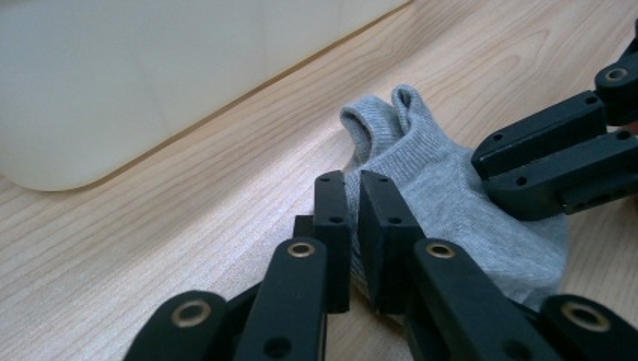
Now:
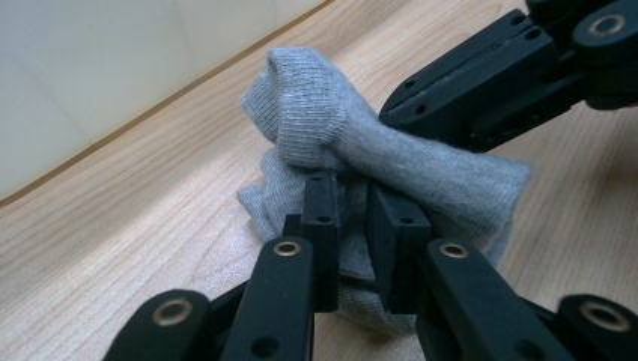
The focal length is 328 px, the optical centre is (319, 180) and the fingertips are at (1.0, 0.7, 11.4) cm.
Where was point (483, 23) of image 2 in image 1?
[533, 47]
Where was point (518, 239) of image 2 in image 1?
[580, 254]
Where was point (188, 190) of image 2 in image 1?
[262, 185]
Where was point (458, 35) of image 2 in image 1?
[508, 57]
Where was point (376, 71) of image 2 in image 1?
[433, 86]
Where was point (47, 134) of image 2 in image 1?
[138, 125]
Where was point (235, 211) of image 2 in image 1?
[308, 208]
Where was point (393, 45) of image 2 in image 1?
[446, 63]
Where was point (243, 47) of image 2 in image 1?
[306, 55]
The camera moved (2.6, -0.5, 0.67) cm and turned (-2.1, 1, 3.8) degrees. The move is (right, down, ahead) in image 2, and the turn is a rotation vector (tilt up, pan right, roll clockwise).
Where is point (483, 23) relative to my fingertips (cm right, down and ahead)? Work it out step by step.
Same point in image 1: (533, 47)
Lens distortion: small
Corrected for the turn = (533, 47) rotated by (2.1, -1, -3.8) degrees = (519, 20)
Parallax in x = 519 - 483 = 36 px
Pixels from centre = 519 - 319 = 200 px
Depth = (focal length * move right - pixels from centre * move ahead) / parallax = (328 * 2.6 - 200 * 0.67) / 36 = (852.8 - 134) / 36 = 718.8 / 36 = 20.0 cm
Right of the camera ≈ 10.1 cm
Down from the camera ≈ -9.7 cm
Offset = (right, down, depth) - fingertips = (10.1, -9.7, 20.0) - (1.0, 0.7, 11.4) = (9.1, -10.4, 8.6) cm
Between the fingers? no
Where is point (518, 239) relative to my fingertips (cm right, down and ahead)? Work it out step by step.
Same point in image 1: (580, 254)
Lens distortion: small
Corrected for the turn = (580, 254) rotated by (2.1, -1, -3.8) degrees = (573, 224)
Parallax in x = 573 - 518 = 55 px
Pixels from centre = 573 - 319 = 254 px
Depth = (focal length * move right - pixels from centre * move ahead) / parallax = (328 * 2.6 - 254 * 0.67) / 55 = (852.8 - 170.18) / 55 = 682.62 / 55 = 12.4 cm
Right of the camera = (x - centre x) * depth / focal length = (518 - 319) * 12.4 / 328 = 7.5 cm
Down from the camera = (y - centre y) * depth / focal length = (239 - 180) * 12.4 / 328 = 2.2 cm
Offset = (right, down, depth) - fingertips = (7.5, 2.2, 12.4) - (1.0, 0.7, 11.4) = (6.5, 1.5, 1.0) cm
Between the fingers? no
